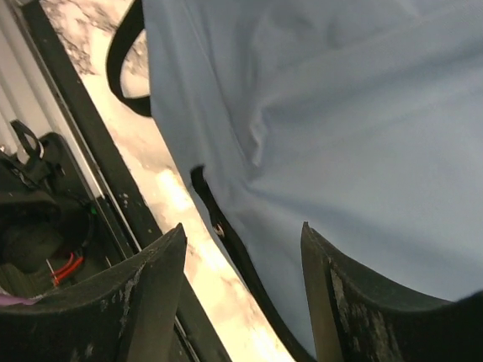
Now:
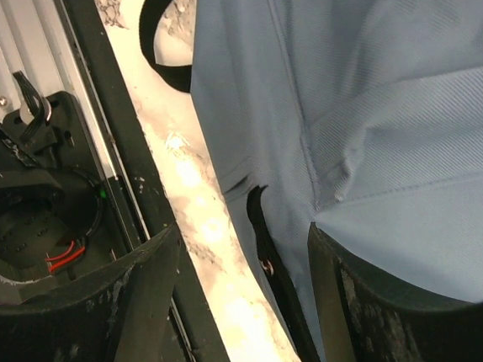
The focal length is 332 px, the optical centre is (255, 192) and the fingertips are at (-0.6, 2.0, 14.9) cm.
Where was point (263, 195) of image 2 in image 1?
[205, 173]
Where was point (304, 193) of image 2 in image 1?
[238, 168]
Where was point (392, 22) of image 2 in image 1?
[269, 34]
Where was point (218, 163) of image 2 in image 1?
[180, 165]
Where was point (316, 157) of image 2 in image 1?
[240, 138]
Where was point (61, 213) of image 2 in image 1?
[58, 227]
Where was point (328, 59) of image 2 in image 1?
[237, 66]
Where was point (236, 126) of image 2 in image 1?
[185, 131]
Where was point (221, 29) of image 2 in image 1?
[167, 61]
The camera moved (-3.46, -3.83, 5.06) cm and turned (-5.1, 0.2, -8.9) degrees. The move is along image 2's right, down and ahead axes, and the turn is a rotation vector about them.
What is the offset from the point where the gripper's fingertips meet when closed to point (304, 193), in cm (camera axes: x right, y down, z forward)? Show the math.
Match in image 1: (238, 168)
Lens distortion: small
Without the rotation = (238, 168) rotated by (5.1, -0.2, 8.9) degrees = (243, 136)
Shift in x = 243 - 304 = -61 px
Pixels from centre = 243 - 255 = -12 px
Depth = (focal length * move right - pixels from centre * move ahead) / shift = (332 * (-3.46) - (-12) * 5.06) / (-61) = (-1148.72 - (-60.72)) / (-61) = -1088 / (-61) = 17.8 cm
Right of the camera = (x - centre x) * depth / focal length = (304 - 255) * 17.8 / 332 = 2.6 cm
Down from the camera = (y - centre y) * depth / focal length = (193 - 192) * 17.8 / 332 = 0.1 cm
Offset = (right, down, depth) - fingertips = (2.6, 0.1, 17.8) - (-0.6, 2.0, 14.9) = (3.2, -1.9, 2.9) cm
Between the fingers? no
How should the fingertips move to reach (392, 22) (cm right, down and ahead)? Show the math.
Match in image 1: (269, 34)
Lens distortion: small
Without the rotation = (269, 34) rotated by (5.1, -0.2, 8.9) degrees = (296, 0)
Shift in x = 296 - 392 = -96 px
Pixels from centre = 296 - 255 = 41 px
Depth = (focal length * move right - pixels from centre * move ahead) / shift = (332 * (-3.46) - 41 * 5.06) / (-96) = (-1148.72 - 207.46) / (-96) = -1356.18 / (-96) = 14.1 cm
Right of the camera = (x - centre x) * depth / focal length = (392 - 255) * 14.1 / 332 = 5.8 cm
Down from the camera = (y - centre y) * depth / focal length = (22 - 192) * 14.1 / 332 = -7.2 cm
Offset = (right, down, depth) - fingertips = (5.8, -7.2, 14.1) - (-0.6, 2.0, 14.9) = (6.4, -9.2, -0.8) cm
Between the fingers? no
